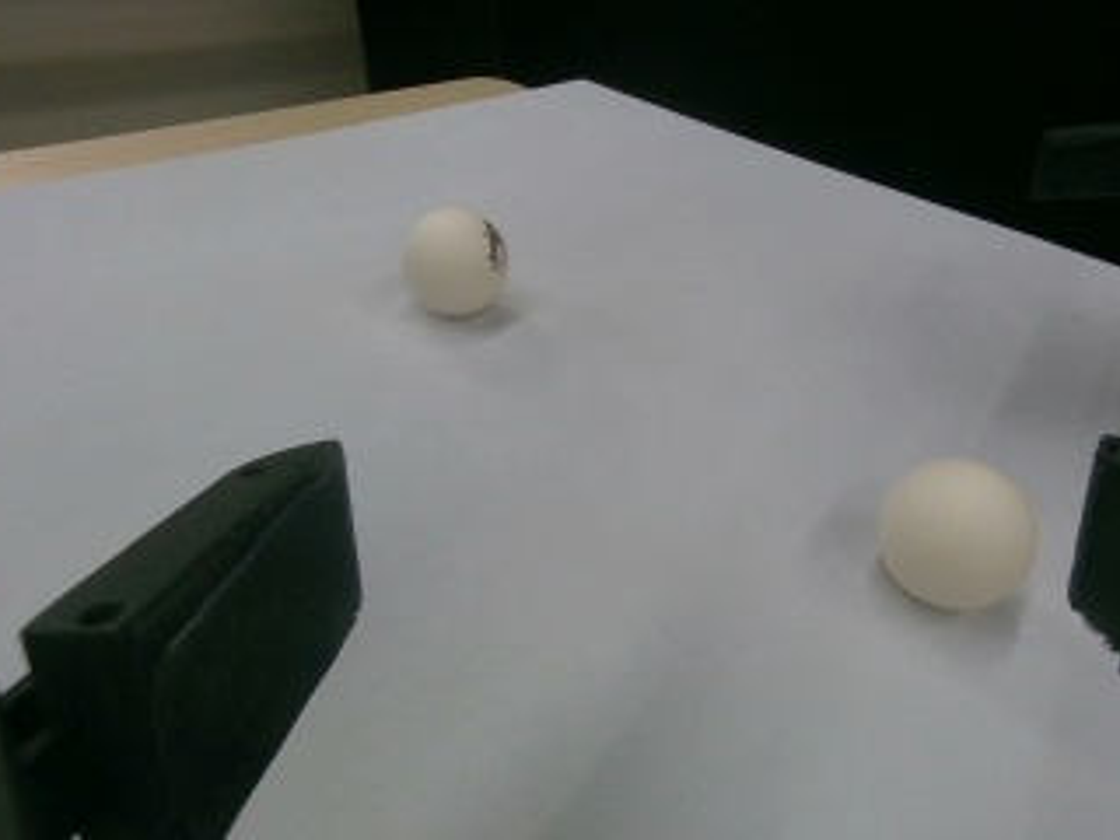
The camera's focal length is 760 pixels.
The estimated width of the ping-pong ball at x=960, y=526 is 3.7 cm.
The distance from the camera to the ping-pong ball at x=960, y=526 is 18.8 cm.
